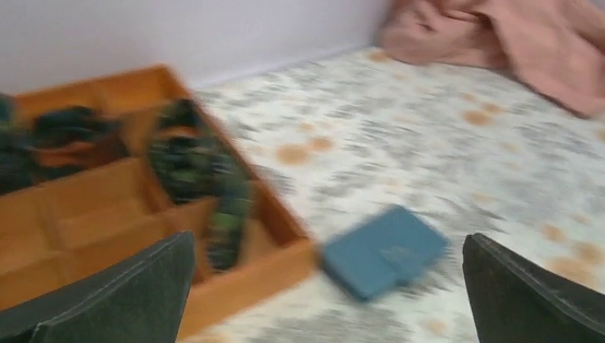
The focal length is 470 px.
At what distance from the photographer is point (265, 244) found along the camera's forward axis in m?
0.437

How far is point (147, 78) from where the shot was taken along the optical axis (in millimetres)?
591

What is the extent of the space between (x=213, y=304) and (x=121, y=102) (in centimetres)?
32.3

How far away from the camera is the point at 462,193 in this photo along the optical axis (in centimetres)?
50.2

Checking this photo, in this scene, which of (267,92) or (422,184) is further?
(267,92)

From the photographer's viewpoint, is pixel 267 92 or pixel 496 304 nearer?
pixel 496 304

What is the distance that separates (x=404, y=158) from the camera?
1.792 feet

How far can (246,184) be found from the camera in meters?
0.427

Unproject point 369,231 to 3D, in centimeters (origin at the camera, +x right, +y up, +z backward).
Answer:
(6.2, -5.4, -42.6)

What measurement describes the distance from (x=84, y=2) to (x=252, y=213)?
0.299 m

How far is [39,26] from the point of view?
1.698 feet

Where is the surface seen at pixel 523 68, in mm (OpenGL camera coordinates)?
(336, 157, -690)

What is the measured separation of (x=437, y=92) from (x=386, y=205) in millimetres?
263

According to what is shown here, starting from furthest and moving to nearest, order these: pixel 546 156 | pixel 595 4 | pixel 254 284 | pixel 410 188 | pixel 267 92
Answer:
pixel 595 4 → pixel 267 92 → pixel 546 156 → pixel 410 188 → pixel 254 284

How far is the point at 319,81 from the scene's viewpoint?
0.678 m

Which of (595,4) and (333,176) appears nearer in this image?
(333,176)

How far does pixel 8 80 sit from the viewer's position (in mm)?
532

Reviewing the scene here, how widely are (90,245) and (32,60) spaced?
0.882ft

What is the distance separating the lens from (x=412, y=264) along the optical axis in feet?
1.289

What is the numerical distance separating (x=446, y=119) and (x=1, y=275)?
0.508 meters

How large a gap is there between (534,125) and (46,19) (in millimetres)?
601

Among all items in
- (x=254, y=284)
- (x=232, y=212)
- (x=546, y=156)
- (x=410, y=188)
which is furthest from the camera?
(x=546, y=156)

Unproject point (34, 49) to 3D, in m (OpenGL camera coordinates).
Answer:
(-0.288, 0.131, -0.528)
